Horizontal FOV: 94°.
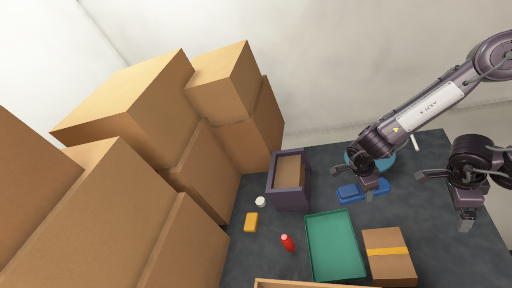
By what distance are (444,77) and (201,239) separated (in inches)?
35.40

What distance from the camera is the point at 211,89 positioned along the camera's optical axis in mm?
1012

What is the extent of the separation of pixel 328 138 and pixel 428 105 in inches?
72.81

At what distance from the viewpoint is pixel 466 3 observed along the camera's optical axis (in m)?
1.524

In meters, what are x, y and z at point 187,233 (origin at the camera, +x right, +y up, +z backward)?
(-0.243, -0.318, -0.852)

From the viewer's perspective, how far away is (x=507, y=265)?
0.703 metres

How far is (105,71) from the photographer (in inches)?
82.27

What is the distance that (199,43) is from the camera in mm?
2025

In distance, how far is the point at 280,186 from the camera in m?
1.043

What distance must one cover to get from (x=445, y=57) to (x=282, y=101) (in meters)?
1.284

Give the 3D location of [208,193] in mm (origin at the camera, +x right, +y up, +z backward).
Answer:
(-209, -217, -1054)

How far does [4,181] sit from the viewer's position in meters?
0.478

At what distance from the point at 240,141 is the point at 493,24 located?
1.855 m

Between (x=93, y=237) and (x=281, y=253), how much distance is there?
669mm

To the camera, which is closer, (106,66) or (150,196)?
(150,196)

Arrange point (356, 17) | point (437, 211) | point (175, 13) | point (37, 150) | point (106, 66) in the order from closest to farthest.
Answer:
point (37, 150) < point (437, 211) < point (356, 17) < point (175, 13) < point (106, 66)

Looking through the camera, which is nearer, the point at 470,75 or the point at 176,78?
the point at 470,75

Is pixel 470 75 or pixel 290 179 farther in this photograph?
pixel 290 179

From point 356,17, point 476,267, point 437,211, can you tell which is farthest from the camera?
point 356,17

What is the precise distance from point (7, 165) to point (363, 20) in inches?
77.55

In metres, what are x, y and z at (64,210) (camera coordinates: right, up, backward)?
(-0.431, -0.150, -0.540)

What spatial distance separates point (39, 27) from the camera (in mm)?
1674

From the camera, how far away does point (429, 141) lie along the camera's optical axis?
108.0 centimetres
